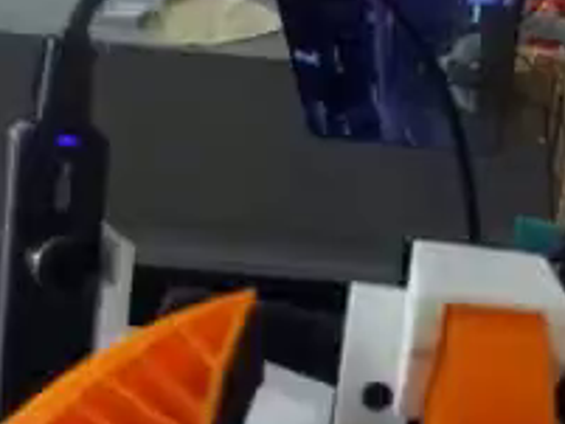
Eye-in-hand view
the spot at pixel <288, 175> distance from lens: 330.8cm
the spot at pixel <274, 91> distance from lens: 319.8cm
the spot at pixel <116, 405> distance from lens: 14.7cm
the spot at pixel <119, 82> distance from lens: 323.1cm
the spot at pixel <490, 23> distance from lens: 146.3cm
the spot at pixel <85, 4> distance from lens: 33.7cm
